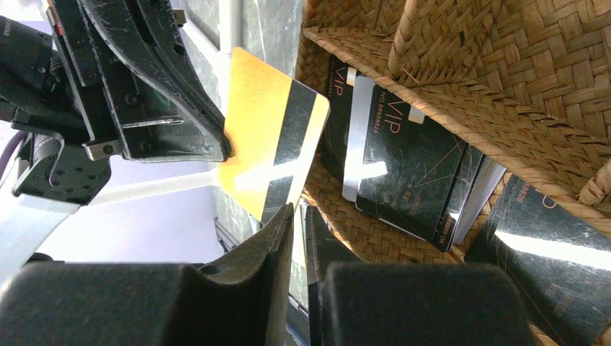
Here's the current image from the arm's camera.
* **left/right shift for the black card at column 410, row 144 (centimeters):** 6 right
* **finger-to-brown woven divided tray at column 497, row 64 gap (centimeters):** 12
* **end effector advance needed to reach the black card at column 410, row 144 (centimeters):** 4
